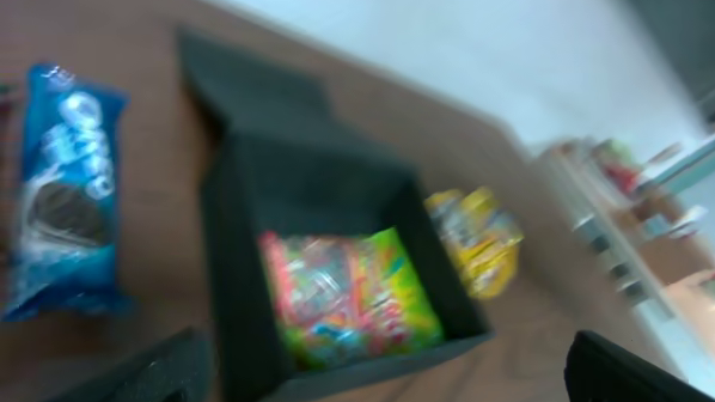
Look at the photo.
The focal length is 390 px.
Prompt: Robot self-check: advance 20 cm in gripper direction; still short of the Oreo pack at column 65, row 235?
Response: no

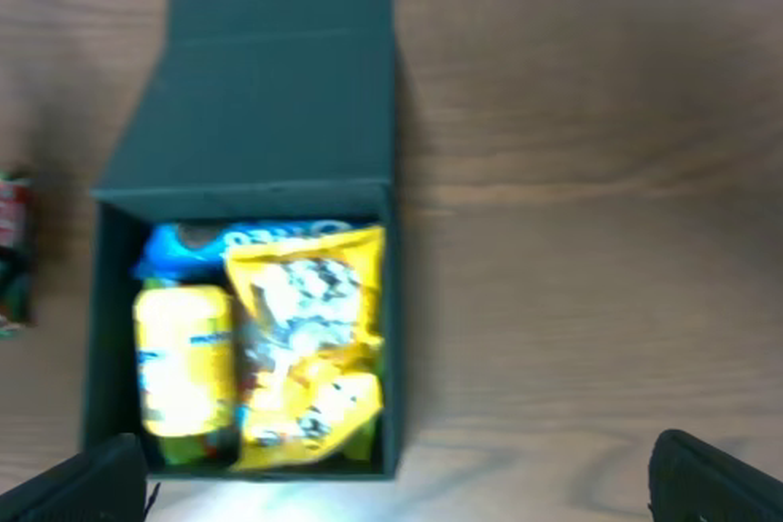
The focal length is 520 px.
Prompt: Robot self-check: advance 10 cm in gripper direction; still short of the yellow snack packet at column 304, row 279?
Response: yes

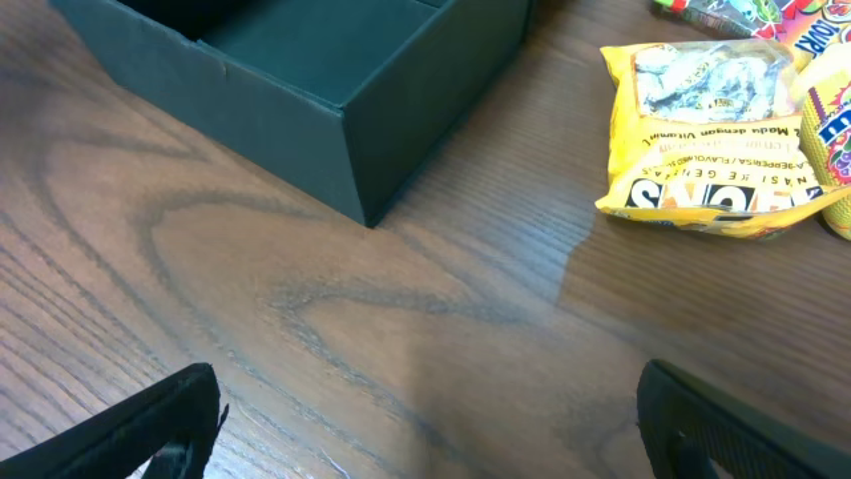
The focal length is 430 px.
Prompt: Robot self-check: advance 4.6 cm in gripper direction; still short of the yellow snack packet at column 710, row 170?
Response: yes

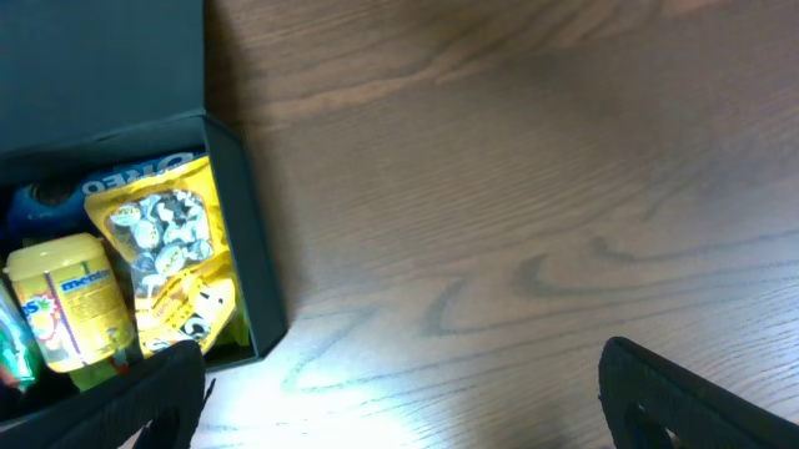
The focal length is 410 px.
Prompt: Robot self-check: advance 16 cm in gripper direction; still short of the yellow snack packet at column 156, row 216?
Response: yes

